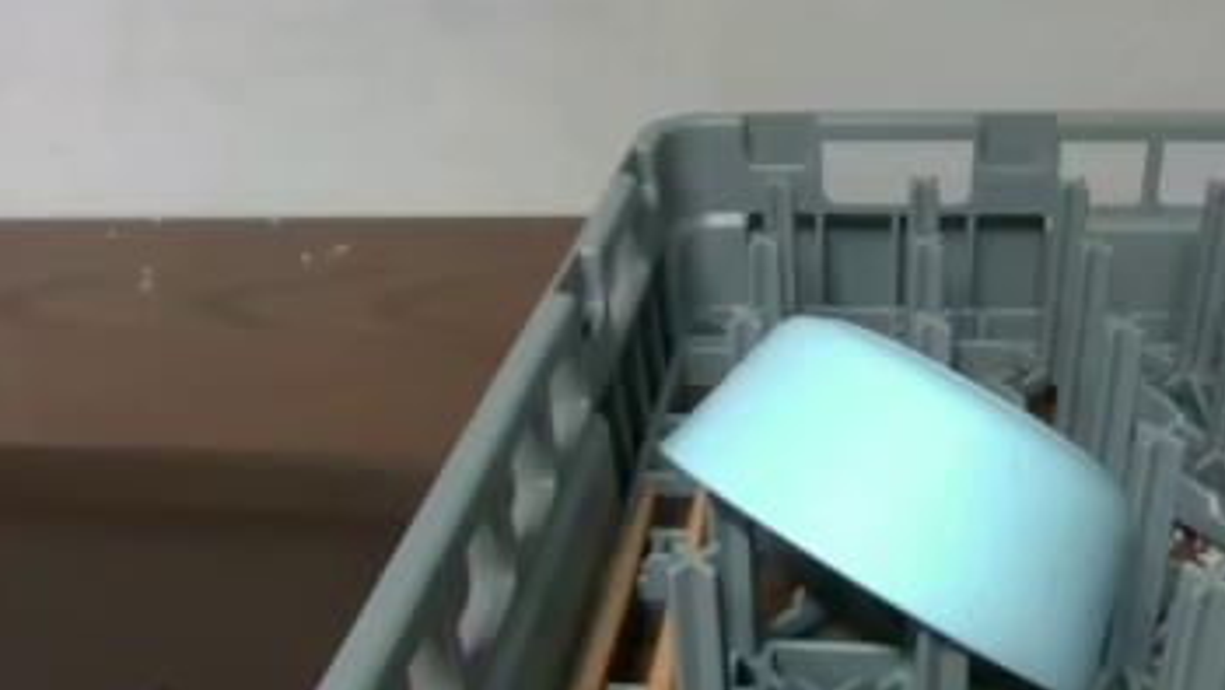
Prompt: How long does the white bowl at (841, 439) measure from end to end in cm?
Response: 9.8

